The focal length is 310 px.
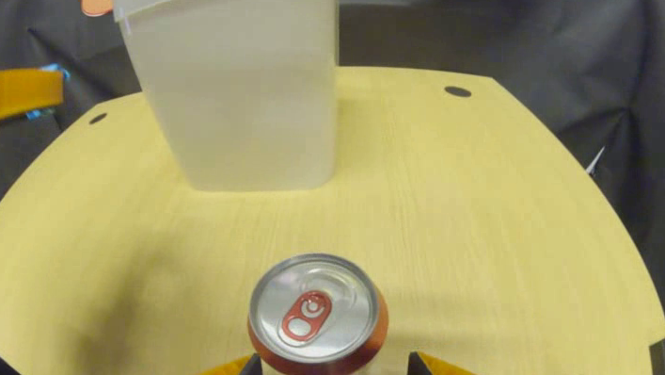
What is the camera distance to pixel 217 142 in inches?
11.26

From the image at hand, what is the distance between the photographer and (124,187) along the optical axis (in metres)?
0.35

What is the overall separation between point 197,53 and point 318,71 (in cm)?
10.6

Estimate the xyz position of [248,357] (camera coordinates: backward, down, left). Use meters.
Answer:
(-0.127, 0.098, 0.045)

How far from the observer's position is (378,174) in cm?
34.1

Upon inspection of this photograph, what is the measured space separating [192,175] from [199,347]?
8.35 inches

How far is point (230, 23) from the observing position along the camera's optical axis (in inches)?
7.63

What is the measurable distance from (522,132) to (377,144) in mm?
264

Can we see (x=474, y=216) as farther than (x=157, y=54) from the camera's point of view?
Yes

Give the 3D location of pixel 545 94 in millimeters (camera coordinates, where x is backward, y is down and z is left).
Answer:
(-577, -290, -523)

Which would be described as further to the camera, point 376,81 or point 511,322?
point 376,81

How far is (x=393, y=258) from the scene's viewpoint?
250 millimetres

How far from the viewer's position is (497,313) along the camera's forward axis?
199 millimetres

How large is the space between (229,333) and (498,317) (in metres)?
0.22

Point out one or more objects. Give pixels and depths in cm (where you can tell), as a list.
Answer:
- bin (237, 79): 23.5 cm
- wooden table (486, 201): 30.1 cm
- pop can (316, 316)

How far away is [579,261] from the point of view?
0.743ft

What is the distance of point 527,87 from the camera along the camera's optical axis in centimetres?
59.1
